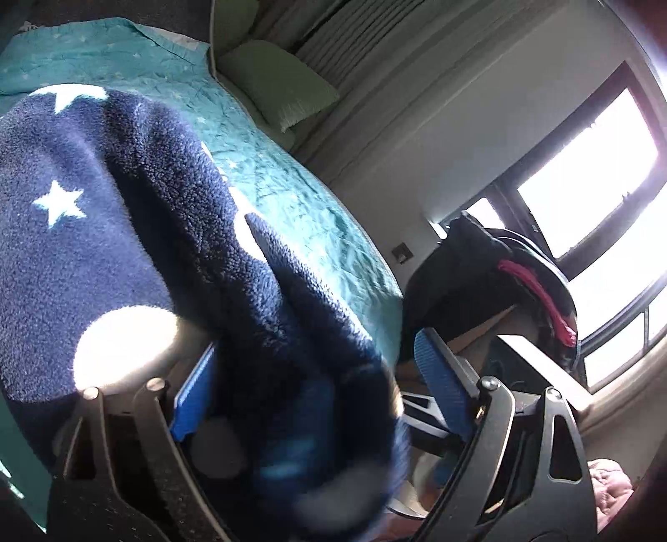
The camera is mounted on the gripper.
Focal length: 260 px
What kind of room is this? It looks like a bedroom.
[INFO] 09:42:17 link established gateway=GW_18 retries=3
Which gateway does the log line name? GW_18
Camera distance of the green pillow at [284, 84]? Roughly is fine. 0.80 metres
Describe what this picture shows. A tilted, wide-angle view of a bedroom shows black gripper jaws in front of a fuzzy dark blue fabric with white stars and spots, with a bed, curtains and bright windows behind it.
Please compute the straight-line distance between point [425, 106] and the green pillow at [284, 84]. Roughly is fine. 0.64 metres
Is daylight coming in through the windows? Yes, bright light is coming in through the windows.
